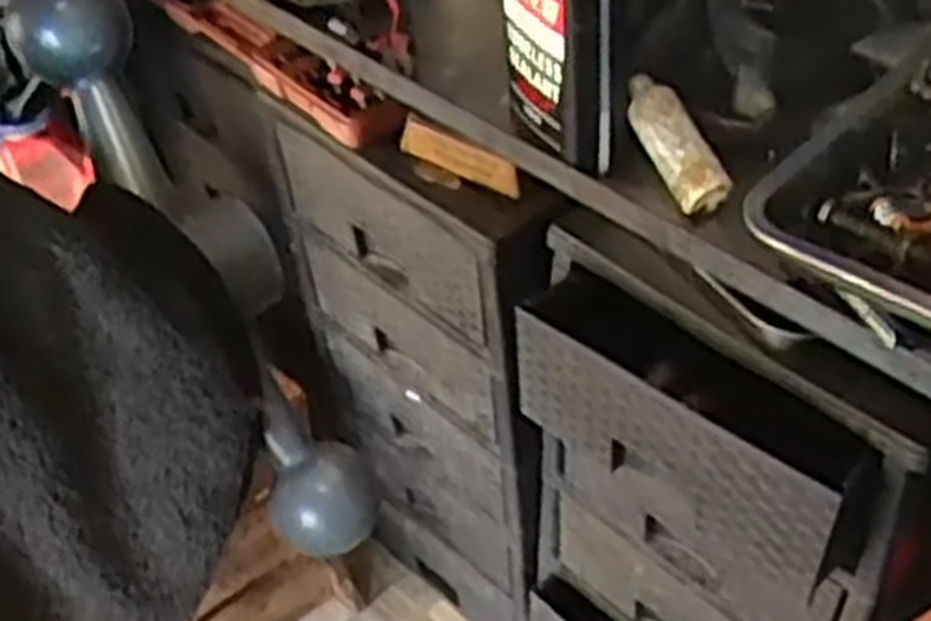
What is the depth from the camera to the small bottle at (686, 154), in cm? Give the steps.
Edges: (631, 77), (714, 210)
True span across the line of sight ≈ 11.6 cm
Span in pixels = √((714 - 631)² + (210 - 77)²) = 157 px
Focal length ≈ 1170 px
Depth = focal length · true span / span in pixels = 1170 · 11.6 / 157 = 86.4 cm
